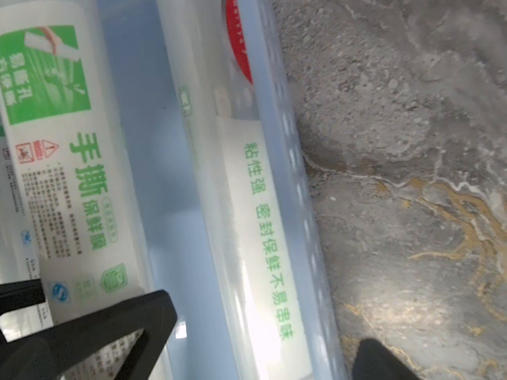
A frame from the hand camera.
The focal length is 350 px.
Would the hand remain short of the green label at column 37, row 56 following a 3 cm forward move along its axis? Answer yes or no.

yes

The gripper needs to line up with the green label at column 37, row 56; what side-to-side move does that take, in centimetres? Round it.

7 cm left

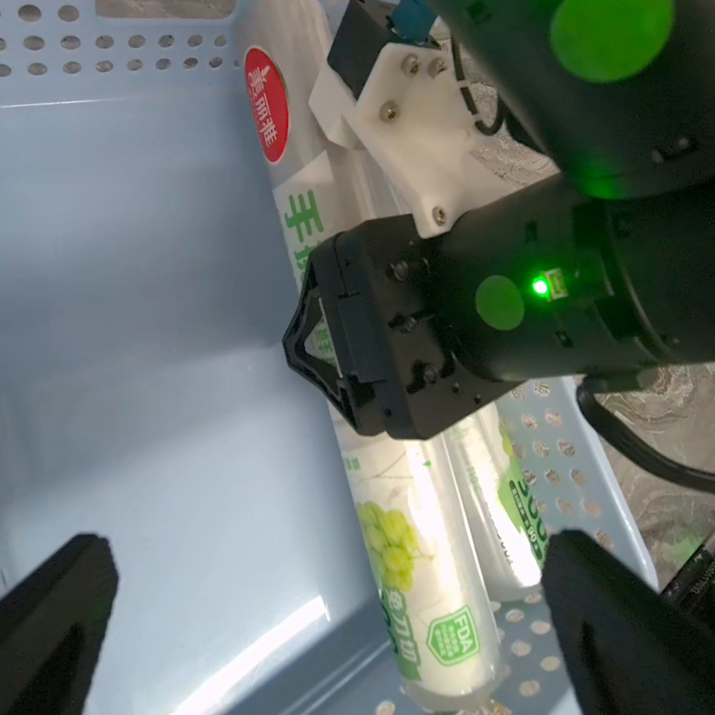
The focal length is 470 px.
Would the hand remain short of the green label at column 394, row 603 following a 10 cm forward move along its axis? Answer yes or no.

no

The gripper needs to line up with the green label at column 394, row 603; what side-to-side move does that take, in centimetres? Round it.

3 cm right

